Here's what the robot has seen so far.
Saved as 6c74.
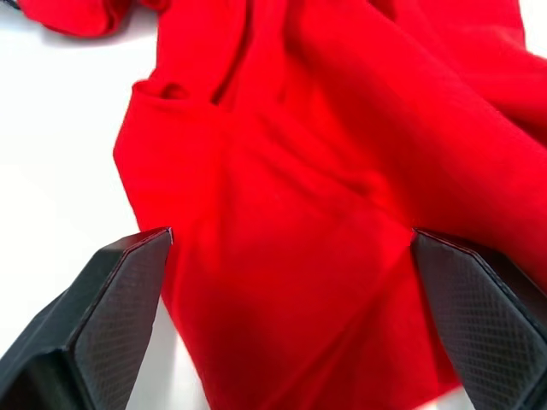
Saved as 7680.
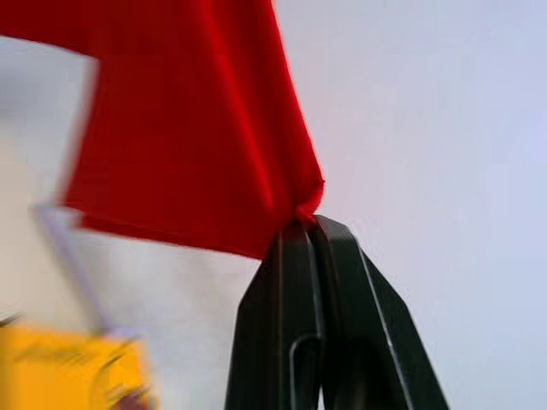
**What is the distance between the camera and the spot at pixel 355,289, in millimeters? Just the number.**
64

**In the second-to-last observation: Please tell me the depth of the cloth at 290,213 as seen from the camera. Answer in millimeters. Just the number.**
104

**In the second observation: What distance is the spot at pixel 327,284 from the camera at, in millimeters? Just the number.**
67

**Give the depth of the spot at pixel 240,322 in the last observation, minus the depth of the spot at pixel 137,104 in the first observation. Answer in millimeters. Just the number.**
-63

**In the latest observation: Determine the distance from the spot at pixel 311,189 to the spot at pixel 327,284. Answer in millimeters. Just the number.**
36

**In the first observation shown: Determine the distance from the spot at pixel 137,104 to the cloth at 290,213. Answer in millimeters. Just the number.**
76

